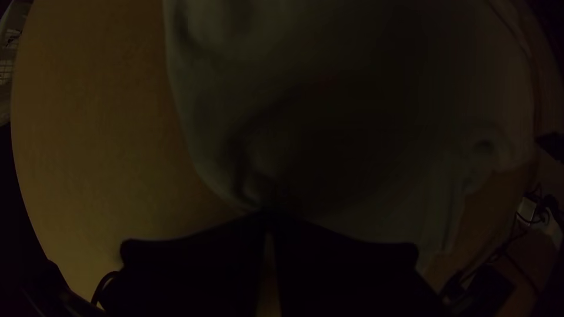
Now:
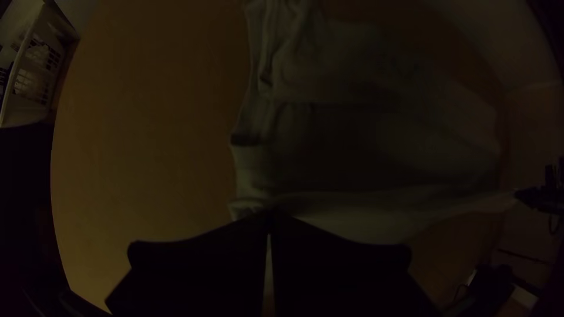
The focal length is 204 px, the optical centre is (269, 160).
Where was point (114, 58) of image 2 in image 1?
out of view
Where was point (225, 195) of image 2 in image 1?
[149, 16]
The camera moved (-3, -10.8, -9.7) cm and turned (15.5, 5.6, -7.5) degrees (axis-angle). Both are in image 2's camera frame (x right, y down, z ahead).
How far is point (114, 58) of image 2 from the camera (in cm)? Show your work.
Match in image 1: out of view, so can't triangulate
Estimated depth ~ 18.3 cm
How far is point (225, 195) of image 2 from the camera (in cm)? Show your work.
Match in image 1: (149, 16)
Lens distortion: too large to triangulate
Estimated depth ~ 19.7 cm
